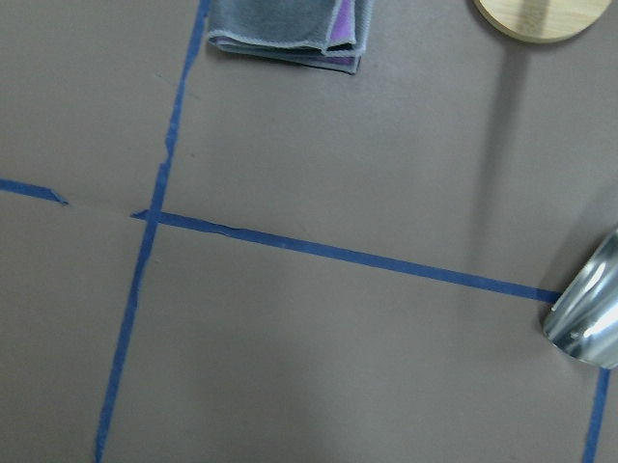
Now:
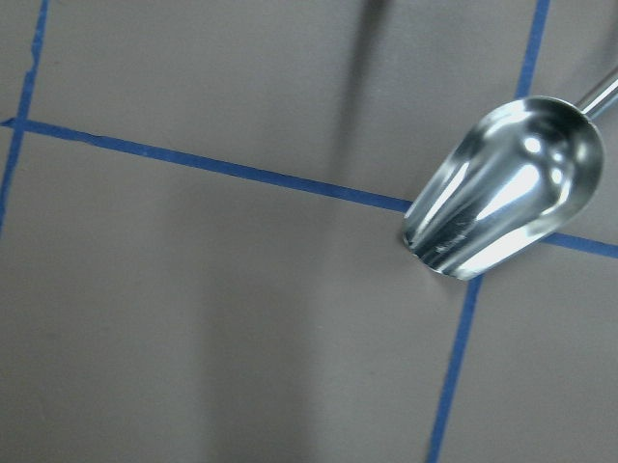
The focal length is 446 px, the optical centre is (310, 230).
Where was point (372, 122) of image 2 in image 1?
[505, 214]
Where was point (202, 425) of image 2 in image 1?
out of view
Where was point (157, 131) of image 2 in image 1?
[296, 223]
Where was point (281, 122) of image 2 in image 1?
[418, 214]
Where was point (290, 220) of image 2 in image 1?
[429, 309]
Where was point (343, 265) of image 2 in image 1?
[481, 352]
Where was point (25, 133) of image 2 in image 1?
[159, 225]
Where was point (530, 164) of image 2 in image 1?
out of view
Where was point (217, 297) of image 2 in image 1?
[359, 387]
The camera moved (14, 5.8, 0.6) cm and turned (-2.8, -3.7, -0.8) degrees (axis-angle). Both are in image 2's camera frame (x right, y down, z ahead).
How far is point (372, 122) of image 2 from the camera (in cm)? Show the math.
Match in image 1: (505, 214)
Lens distortion: small
Without the rotation = (505, 214) rotated by (2.8, 3.7, 0.8) degrees = (541, 194)
Shift in x = 541 - 372 = 169 px
Pixels from centre = 541 - 310 = 231 px
Depth = (focal length * move right - pixels from centre * move ahead) / shift = (446 * 14 - 231 * 0.6) / 169 = (6244 - 138.6) / 169 = 6105.4 / 169 = 36.1 cm
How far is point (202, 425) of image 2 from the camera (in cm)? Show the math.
Match in image 1: out of view, so can't triangulate
Depth ≈ 37.3 cm
